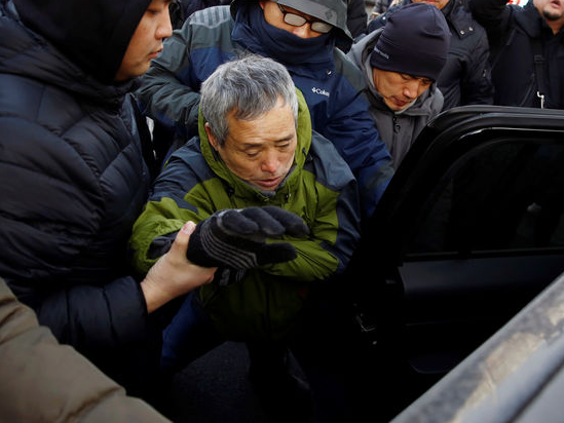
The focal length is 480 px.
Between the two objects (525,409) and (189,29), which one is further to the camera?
(189,29)

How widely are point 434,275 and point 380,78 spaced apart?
1.11 m

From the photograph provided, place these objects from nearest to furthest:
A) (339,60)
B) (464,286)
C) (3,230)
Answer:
1. (3,230)
2. (464,286)
3. (339,60)

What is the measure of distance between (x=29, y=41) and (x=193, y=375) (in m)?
1.87

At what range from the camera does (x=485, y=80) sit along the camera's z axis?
9.24 ft

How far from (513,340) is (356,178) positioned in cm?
149

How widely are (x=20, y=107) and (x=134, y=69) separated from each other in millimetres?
308

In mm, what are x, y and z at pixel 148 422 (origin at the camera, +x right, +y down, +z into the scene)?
(-223, 353, 812)

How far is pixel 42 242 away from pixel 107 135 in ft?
1.05

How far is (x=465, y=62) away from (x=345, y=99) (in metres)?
1.05

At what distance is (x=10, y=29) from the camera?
112 centimetres

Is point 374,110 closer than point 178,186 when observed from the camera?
No

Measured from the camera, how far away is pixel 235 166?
1.61 m

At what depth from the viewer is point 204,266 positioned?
126 centimetres

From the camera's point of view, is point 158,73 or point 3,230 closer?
point 3,230

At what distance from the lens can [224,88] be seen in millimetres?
1568

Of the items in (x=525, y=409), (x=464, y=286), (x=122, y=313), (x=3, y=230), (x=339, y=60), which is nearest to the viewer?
(x=525, y=409)

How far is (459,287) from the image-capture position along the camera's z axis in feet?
4.85

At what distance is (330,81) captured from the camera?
216 centimetres

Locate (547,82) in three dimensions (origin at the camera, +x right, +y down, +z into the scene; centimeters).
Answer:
(171, -83, 306)

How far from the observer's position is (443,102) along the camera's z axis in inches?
97.0

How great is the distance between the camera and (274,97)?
5.09ft

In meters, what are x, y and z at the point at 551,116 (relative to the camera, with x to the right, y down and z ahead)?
(0.70, -0.25, 1.23)
